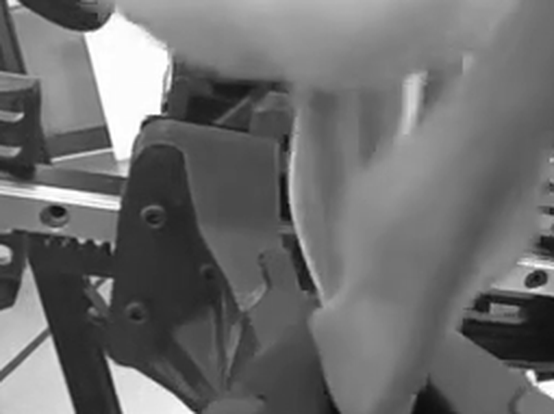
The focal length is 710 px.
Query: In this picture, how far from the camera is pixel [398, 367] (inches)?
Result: 2.8
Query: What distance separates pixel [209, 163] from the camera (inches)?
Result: 5.3
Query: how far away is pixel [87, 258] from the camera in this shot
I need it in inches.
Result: 6.4
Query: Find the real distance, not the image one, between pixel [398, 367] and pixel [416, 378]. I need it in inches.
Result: 0.1
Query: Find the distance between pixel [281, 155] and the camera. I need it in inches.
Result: 5.5
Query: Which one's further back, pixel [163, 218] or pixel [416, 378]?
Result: pixel [163, 218]
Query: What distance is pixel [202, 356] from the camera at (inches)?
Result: 5.7
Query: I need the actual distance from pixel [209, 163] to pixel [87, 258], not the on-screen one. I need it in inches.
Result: 1.8
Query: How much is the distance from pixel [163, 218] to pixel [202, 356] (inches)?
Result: 1.2
